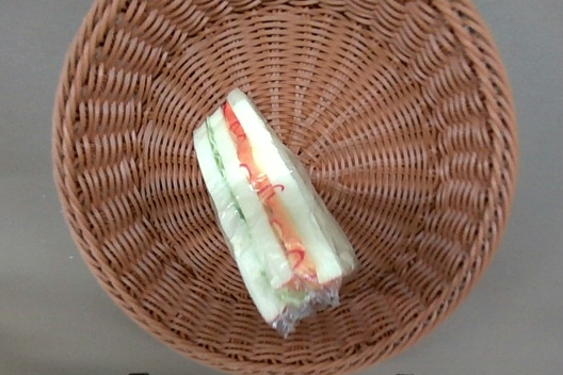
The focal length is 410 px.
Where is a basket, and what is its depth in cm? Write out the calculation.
Pixel: (381, 83)
Opposite edges: (57, 183), (513, 183)
Apparent size = 513 − 57 = 456 px
Physical size ≈ 29.0 cm
Distance from the camera = focal length × physical size ÷ apparent size = 410 × 29.0 ÷ 456 = 26.1 cm
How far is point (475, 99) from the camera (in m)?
0.248
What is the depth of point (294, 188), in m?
0.225
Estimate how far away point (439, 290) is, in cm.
28.2
